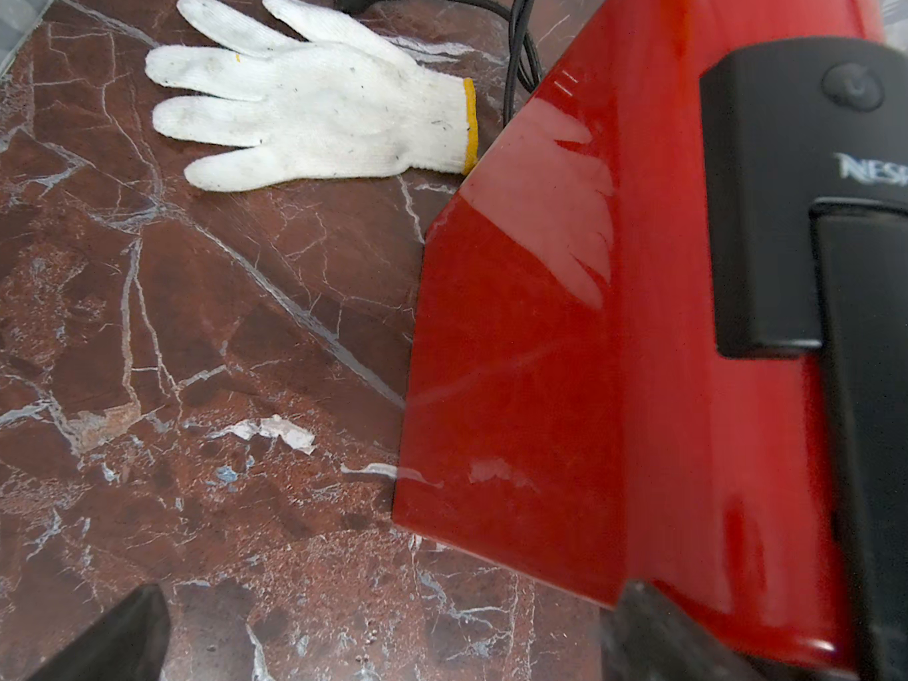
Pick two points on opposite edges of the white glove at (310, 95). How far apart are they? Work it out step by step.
Real size ≈ 11.9 cm
Opposite edges: (303, 3), (318, 178)
Apparent size = √((318 - 303)² + (178 - 3)²) = 176 px
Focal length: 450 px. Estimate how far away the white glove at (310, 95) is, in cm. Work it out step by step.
Distance from the camera = focal length · real size / apparent size = 450 · 11.9 / 176 = 30.4 cm
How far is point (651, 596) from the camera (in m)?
0.09
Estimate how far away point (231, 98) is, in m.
0.28
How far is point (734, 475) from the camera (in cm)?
8.9
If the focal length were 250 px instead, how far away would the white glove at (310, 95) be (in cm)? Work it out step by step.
Distance from the camera = focal length · real size / apparent size = 250 · 11.9 / 176 = 16.9 cm
